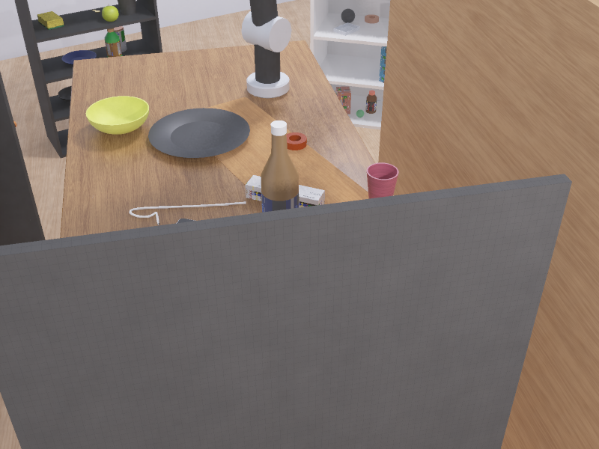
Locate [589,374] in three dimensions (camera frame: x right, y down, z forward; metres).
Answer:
(0.613, 0.317, 1.528)

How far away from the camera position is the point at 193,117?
2.002 metres

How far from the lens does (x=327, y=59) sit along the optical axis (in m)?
3.624

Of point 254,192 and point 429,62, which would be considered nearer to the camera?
point 254,192

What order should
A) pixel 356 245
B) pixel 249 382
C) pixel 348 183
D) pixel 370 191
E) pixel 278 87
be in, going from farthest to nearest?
pixel 278 87
pixel 348 183
pixel 370 191
pixel 249 382
pixel 356 245

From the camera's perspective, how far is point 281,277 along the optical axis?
3.147ft

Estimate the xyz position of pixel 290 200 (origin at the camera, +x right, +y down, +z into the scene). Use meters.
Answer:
(-0.019, -0.047, 1.438)

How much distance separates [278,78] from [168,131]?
385 mm

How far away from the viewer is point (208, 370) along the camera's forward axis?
103.4cm

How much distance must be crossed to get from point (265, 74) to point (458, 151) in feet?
1.960

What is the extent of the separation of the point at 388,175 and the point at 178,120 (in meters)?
0.650

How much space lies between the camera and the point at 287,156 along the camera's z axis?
140.4cm

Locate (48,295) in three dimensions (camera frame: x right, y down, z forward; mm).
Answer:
(-311, 88, 895)

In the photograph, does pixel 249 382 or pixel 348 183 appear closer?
pixel 249 382

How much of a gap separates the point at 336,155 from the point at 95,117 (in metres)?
0.672

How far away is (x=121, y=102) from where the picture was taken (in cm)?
201.8

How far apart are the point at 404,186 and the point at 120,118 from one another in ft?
3.430

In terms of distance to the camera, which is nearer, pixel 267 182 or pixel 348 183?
pixel 267 182

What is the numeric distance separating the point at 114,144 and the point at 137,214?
0.334 metres

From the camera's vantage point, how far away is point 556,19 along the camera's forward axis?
1.477 m

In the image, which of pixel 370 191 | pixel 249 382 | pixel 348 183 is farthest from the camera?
pixel 348 183

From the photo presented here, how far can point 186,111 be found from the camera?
2.017 m

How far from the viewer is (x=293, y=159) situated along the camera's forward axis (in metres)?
1.842
